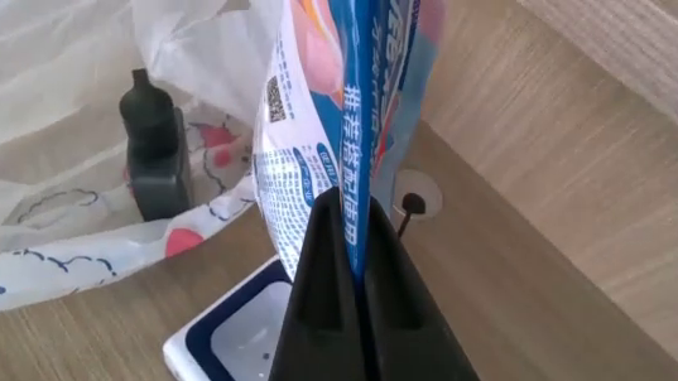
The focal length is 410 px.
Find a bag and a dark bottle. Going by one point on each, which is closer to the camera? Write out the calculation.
Bag: pixel (27, 231), depth ≈ 32.5 cm
Dark bottle: pixel (159, 172), depth ≈ 27.1 cm
Compare the depths: 27.1 < 32.5
Answer: dark bottle
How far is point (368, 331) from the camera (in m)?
0.08
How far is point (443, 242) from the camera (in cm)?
40.5
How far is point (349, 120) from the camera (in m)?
0.09
